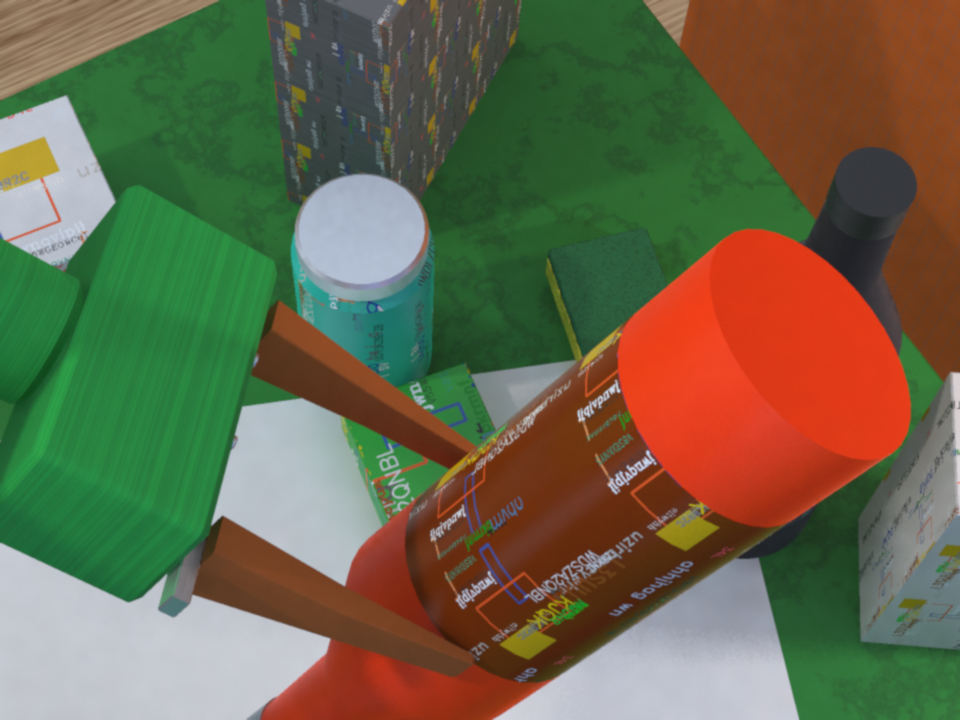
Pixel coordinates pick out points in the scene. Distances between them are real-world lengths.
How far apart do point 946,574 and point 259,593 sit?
0.382m

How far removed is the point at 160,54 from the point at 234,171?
9.1cm

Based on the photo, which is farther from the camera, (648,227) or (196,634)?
(648,227)

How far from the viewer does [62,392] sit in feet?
1.655

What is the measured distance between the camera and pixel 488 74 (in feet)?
3.347

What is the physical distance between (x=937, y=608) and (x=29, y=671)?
1.426ft

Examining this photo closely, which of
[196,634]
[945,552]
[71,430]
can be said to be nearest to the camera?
[71,430]

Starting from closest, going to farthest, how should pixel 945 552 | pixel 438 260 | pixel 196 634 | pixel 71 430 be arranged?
pixel 71 430 → pixel 945 552 → pixel 196 634 → pixel 438 260

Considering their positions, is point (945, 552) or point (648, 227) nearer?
point (945, 552)

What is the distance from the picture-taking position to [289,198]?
992mm

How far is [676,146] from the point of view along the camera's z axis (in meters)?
1.020

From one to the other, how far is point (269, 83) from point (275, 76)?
0.143 metres

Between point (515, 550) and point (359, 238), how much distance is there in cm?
31.7

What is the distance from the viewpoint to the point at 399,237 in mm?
833

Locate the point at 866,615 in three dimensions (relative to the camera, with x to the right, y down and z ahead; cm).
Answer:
(19.0, 12.6, 88.7)

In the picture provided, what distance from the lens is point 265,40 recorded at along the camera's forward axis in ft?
3.417

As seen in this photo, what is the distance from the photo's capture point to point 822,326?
514 mm

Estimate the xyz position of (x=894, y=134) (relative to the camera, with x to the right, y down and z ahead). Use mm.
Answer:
(282, -153, 1226)

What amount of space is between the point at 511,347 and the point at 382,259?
5.99 inches

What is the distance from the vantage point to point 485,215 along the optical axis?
996 millimetres

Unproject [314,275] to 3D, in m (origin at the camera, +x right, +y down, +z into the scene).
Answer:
(-0.076, -0.039, 0.827)

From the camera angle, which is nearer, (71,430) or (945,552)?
(71,430)

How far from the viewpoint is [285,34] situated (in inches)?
33.49
